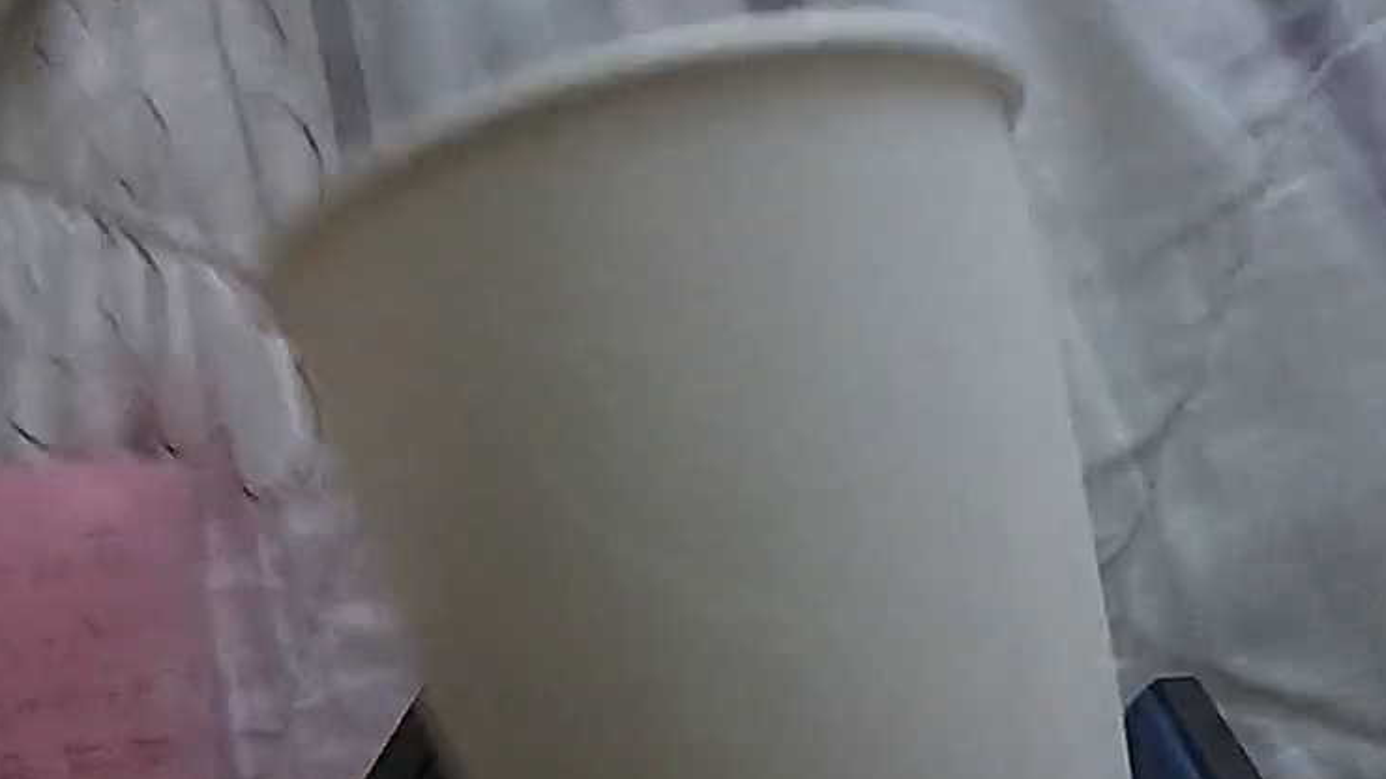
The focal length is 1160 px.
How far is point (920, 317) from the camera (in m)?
0.10
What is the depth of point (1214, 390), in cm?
13.4
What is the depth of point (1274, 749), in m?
0.13
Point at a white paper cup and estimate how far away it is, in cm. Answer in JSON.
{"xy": [688, 381], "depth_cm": 8.8}
